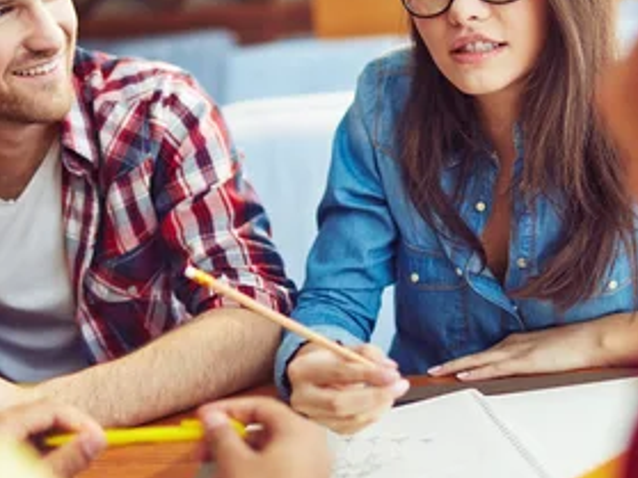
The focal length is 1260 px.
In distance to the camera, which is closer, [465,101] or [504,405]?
[504,405]

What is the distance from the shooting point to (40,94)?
3.08 feet

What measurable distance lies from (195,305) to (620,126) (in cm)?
57

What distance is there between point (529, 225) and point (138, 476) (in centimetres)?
35

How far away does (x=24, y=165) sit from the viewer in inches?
39.2

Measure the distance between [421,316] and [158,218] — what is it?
21cm

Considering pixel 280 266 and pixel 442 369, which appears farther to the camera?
pixel 280 266

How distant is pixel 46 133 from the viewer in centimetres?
100

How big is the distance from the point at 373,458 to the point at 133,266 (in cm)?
37

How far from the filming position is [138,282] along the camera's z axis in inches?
37.7

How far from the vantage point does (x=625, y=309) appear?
851 mm

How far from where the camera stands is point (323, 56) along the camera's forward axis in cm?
200

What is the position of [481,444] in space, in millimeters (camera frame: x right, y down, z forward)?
(80, 102, 625)

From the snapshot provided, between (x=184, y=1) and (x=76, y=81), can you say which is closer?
(x=76, y=81)

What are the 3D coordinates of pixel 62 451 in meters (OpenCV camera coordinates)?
(-0.10, 0.09, 0.53)

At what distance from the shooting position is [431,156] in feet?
2.92

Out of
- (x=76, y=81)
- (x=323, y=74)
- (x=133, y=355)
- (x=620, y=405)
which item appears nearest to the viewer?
(x=620, y=405)

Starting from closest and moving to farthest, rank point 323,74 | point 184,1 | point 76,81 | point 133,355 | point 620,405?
point 620,405, point 133,355, point 76,81, point 323,74, point 184,1

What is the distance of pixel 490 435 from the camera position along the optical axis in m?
0.63

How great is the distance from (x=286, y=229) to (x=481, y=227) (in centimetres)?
28

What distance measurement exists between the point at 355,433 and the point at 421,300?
257 millimetres

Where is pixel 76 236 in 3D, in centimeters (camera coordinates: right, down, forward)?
(-18, 0, 96)

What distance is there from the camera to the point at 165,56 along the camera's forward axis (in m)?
2.33
